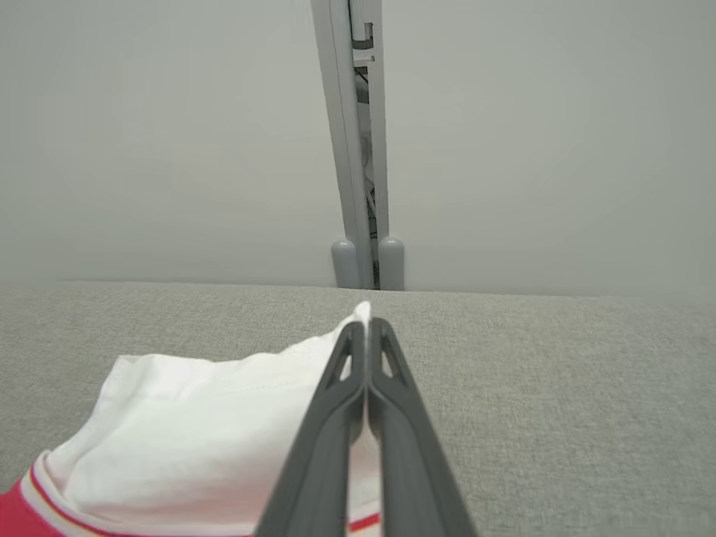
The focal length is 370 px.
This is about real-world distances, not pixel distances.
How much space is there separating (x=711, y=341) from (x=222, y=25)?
1.694ft

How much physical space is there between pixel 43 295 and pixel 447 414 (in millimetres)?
357

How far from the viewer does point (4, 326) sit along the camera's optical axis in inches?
11.19

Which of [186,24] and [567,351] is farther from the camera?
[186,24]

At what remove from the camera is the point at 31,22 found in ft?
1.268

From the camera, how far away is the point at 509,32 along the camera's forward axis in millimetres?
346

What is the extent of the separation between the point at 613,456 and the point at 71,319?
38.2 cm

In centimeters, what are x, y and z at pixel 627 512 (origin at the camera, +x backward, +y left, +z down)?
(-16.8, -12.8, 11.6)

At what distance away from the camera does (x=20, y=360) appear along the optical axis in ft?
0.812

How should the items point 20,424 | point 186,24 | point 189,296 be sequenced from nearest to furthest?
point 20,424
point 189,296
point 186,24

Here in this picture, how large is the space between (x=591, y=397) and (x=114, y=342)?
0.320 metres

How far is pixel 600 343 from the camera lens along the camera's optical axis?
25.5cm

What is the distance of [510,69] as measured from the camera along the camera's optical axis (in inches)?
14.33

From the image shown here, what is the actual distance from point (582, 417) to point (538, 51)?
1.093 ft

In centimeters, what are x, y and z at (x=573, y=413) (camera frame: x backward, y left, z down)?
(-21.1, -12.6, 8.5)

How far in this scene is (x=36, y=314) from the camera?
0.298m

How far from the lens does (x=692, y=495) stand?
173 mm

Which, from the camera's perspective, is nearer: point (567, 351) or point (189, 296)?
point (567, 351)

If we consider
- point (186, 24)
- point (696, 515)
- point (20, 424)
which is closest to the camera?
point (696, 515)

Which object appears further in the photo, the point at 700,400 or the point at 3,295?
the point at 3,295

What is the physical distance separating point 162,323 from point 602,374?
1.029 ft

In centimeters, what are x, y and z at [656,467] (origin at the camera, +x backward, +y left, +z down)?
(-18.5, -15.6, 10.4)

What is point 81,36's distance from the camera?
39.4 cm
